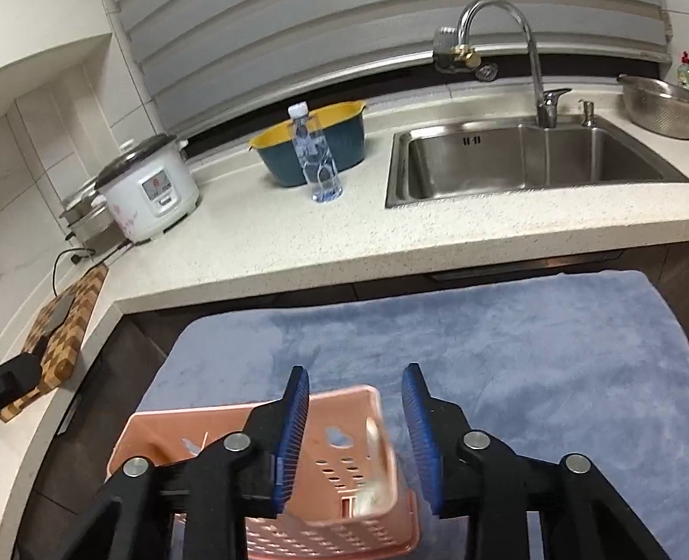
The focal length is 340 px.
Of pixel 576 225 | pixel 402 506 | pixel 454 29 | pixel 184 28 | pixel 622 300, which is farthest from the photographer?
pixel 184 28

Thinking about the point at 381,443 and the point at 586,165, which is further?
the point at 586,165

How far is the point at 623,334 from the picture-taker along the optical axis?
0.270 m

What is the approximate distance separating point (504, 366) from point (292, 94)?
35.74 inches

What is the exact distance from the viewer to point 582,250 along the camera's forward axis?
14.72 inches

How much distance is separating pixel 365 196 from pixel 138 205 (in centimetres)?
55.3

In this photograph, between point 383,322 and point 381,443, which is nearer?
point 381,443

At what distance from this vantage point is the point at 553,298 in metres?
0.343

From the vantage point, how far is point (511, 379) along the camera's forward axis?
0.943ft

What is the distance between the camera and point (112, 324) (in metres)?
0.592

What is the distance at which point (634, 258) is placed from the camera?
1.195ft

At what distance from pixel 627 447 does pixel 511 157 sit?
0.767 metres

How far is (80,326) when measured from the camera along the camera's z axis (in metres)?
0.535

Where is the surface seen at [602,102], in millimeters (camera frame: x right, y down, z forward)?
(715, -509, 664)

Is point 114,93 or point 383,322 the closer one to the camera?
point 383,322

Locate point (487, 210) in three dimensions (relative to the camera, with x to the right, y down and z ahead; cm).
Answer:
(19.8, -9.8, 44.1)

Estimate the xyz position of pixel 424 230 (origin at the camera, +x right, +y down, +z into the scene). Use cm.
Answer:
(10.6, -6.6, 44.7)

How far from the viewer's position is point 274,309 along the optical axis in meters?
0.501

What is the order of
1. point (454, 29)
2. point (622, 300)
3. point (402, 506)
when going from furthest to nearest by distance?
point (454, 29), point (622, 300), point (402, 506)

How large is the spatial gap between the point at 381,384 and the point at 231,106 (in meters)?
0.960

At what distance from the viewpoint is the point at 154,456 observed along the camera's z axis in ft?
0.698

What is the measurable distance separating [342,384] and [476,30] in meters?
0.913

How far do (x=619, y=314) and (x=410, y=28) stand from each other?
83.5 cm
